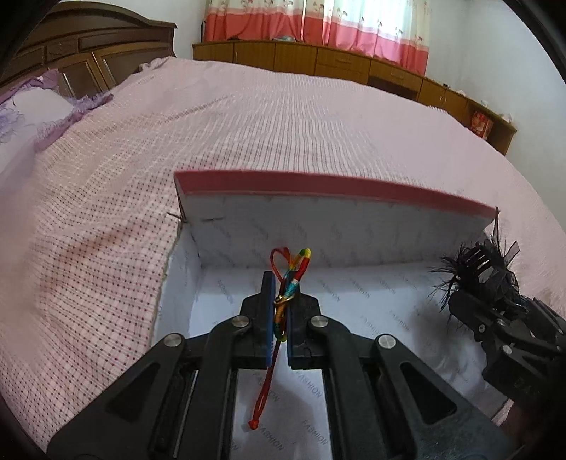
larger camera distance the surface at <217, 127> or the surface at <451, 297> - The surface at <217, 127>
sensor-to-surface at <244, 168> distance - 9.8 inches
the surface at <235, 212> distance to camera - 5.4 inches
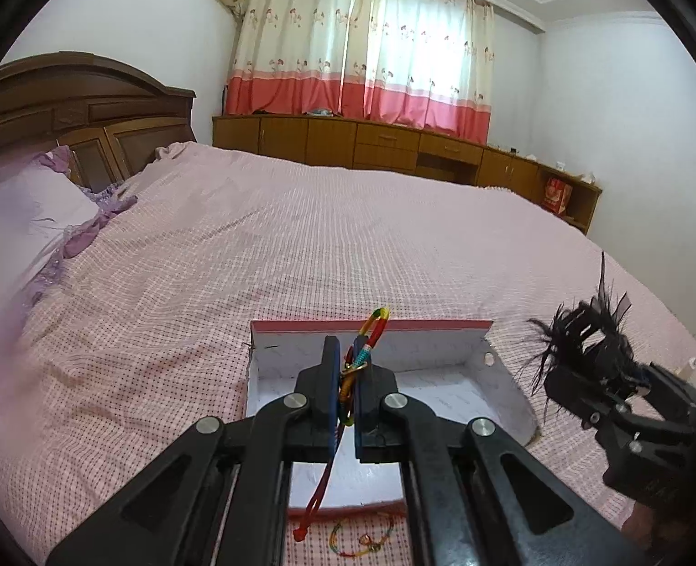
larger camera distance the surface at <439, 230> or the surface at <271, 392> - The surface at <439, 230>
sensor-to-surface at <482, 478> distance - 2.0 inches
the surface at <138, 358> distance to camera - 9.1 inches
